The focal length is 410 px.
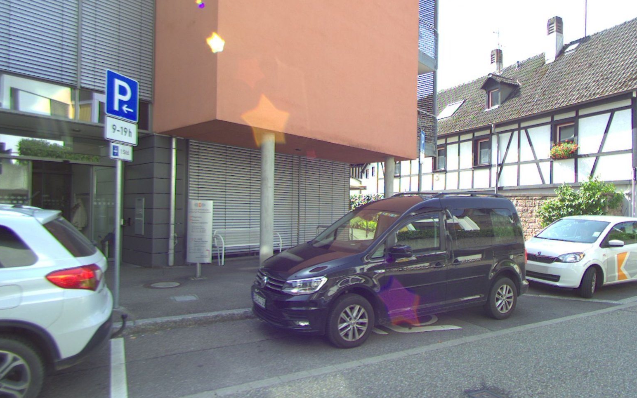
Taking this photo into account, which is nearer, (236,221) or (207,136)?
(207,136)

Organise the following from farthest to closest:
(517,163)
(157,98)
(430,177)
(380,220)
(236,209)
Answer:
1. (430,177)
2. (517,163)
3. (236,209)
4. (157,98)
5. (380,220)

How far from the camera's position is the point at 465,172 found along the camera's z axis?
19667mm

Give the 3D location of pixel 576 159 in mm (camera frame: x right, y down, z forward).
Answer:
(9579, -1412, 14471)

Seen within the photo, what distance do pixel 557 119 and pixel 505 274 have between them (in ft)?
39.0

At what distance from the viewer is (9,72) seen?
308 inches

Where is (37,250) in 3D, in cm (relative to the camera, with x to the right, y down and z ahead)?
(-224, 40, 342)

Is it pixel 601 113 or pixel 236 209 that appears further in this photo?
pixel 601 113

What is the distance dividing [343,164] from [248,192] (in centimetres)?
424

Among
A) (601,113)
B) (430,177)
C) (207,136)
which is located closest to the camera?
(207,136)

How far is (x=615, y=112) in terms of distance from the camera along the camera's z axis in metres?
13.3

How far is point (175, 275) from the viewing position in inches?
335

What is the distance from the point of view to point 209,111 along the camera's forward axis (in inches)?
308

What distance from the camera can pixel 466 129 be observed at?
19.3 m

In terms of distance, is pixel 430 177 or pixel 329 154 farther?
pixel 430 177

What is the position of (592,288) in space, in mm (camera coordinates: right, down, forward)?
(5432, 1712, 7653)

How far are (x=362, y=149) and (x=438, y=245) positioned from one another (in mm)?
6206

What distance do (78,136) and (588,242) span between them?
11.4 metres

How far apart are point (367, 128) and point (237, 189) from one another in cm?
393

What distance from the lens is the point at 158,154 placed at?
9.70 m

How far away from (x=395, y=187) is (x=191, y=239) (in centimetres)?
1826

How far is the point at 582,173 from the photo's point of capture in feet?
46.8

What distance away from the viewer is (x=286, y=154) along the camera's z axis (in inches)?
496
